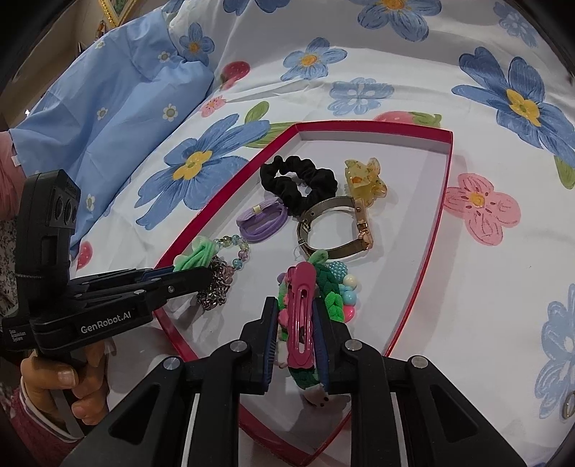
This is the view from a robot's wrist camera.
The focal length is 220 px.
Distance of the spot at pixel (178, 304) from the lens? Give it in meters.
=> It's about 0.183 meters away.
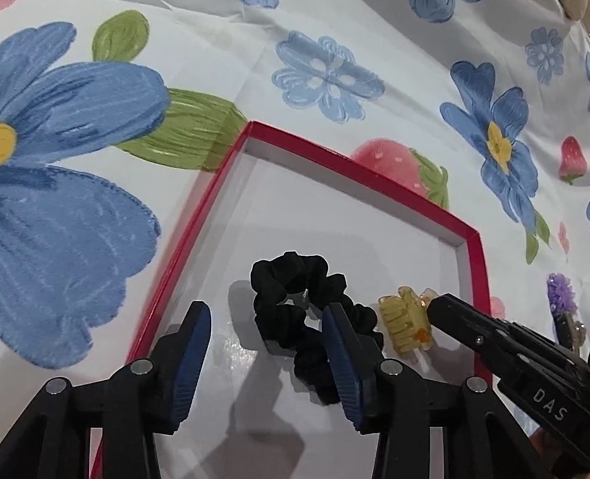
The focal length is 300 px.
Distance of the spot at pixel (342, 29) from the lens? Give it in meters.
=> It's about 0.267 meters away.
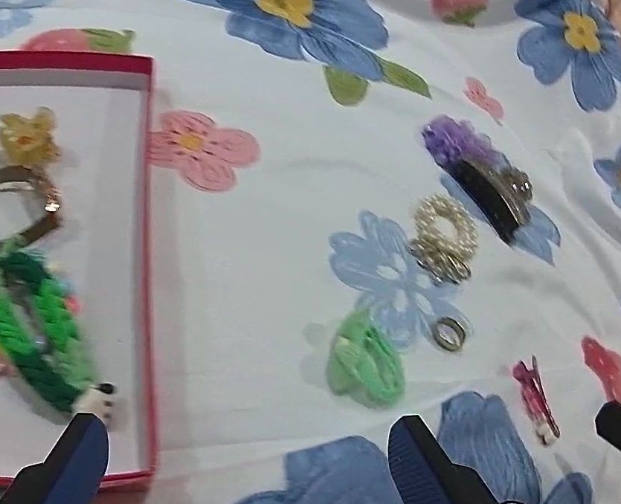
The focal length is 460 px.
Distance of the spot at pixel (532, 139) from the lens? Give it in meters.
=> It's about 0.636 meters away.
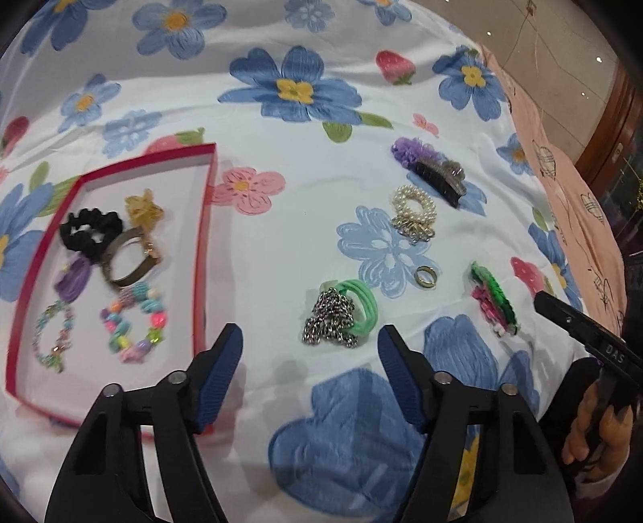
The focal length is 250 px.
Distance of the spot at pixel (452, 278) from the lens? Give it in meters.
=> It's about 0.223 meters away.
